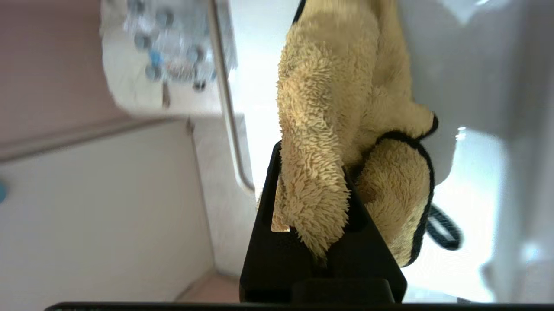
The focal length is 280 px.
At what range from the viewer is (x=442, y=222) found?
218 millimetres

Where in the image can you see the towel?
[328,107]
